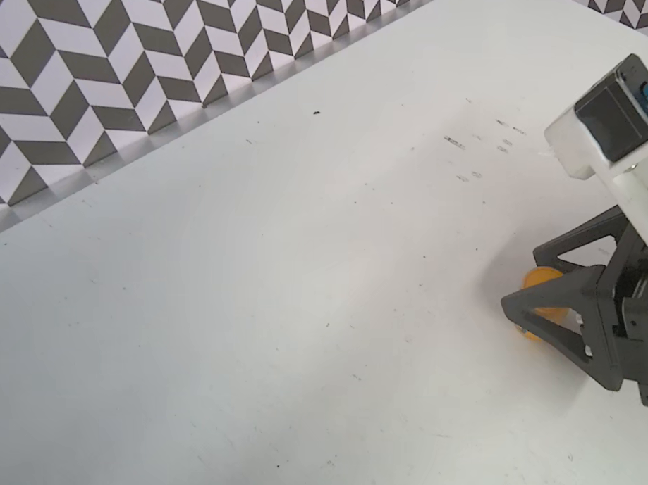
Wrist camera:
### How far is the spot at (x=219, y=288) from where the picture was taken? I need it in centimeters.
Close to 35.0cm.

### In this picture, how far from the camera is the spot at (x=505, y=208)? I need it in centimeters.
It's 35.4cm away.

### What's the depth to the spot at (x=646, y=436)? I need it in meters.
Approximately 0.238m.

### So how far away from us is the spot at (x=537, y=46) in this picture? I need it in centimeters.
It's about 49.7cm away.

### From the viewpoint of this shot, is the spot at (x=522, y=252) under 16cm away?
no

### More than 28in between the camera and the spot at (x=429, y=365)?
no

